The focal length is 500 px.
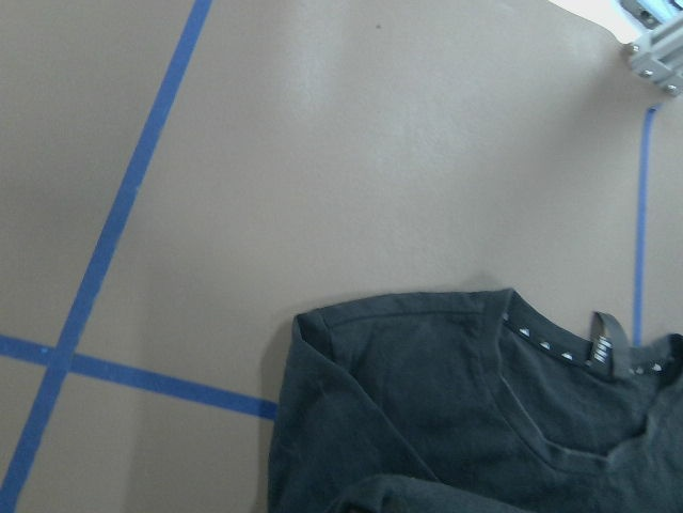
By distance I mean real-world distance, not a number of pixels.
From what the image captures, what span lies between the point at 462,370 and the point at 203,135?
22.9 centimetres

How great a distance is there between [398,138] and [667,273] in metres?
0.276

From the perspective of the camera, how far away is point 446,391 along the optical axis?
33.1cm

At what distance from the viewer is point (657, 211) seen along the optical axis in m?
0.447

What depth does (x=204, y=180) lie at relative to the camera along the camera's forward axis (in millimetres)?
303

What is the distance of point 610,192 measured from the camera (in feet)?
1.410

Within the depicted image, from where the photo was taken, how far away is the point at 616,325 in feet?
1.307

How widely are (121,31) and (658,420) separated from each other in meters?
0.476

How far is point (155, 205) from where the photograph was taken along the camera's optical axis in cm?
28.9

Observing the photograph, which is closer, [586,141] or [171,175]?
[171,175]

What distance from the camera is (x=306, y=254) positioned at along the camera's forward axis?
0.318 metres

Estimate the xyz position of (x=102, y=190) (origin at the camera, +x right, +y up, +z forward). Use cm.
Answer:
(-13.5, 3.9, 28.1)

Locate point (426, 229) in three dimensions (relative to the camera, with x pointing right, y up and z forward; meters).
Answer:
(0.060, 0.022, 0.354)

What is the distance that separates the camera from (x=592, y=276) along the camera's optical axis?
0.403 meters

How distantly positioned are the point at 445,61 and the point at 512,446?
0.291 metres

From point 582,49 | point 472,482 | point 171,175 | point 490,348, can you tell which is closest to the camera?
point 171,175

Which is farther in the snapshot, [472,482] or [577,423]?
[577,423]

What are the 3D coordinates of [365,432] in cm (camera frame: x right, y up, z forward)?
(1.4, -10.4, 30.0)

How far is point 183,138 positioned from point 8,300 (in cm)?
13.1

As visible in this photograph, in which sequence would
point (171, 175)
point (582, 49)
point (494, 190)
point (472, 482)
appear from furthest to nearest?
1. point (582, 49)
2. point (494, 190)
3. point (472, 482)
4. point (171, 175)

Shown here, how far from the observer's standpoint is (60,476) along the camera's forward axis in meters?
0.247

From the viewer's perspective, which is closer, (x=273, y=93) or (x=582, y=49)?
(x=273, y=93)

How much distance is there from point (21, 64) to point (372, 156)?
0.715ft
